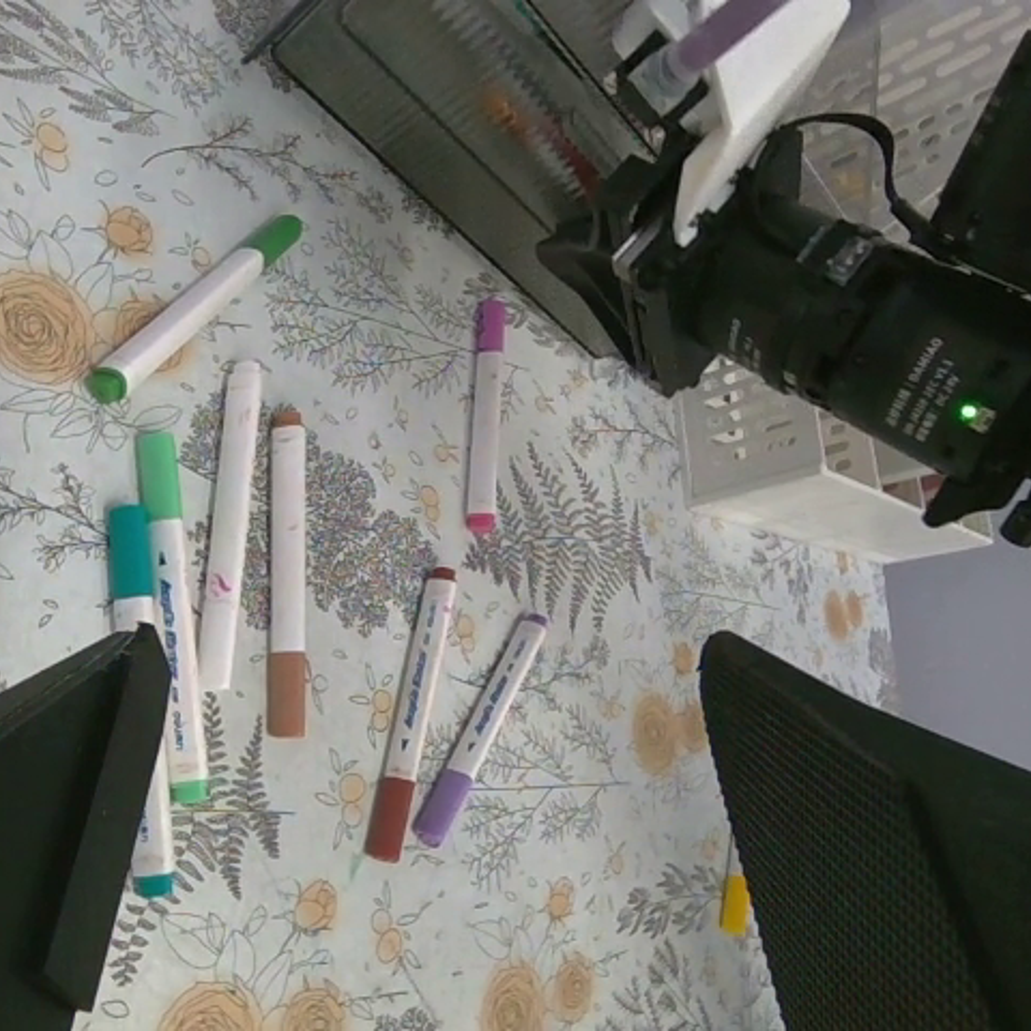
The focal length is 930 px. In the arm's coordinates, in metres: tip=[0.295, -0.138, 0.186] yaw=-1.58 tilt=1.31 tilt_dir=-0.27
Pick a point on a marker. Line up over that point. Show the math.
Marker: pixel (445, 800)
Spot straight below the gripper: (3, 725)
Error right in the picture ≈ 0.173 m
Error up in the picture ≈ -0.015 m
Picture right, in the arm's axes = (cos(yaw), sin(yaw)) = (cos(-1.58), sin(-1.58)) = (-0.009, -1.000)
Picture up, in the arm's axes = (-sin(yaw), cos(yaw)) = (1.000, -0.009)
Move = error right × picture right + error up × picture up = 0.173 × (-0.009, -1.000) + (-0.015) × (1.000, -0.009) = (-0.017, -0.173) m
Goal = tip + move = (0.295, -0.138) + (-0.017, -0.173) = (0.278, -0.311) m
Distance to move = √((-0.017)² + (-0.173)²) = 0.174 m
Lined up before moving (within 0.02 m)? 0.174 ≥ 0.02, so no
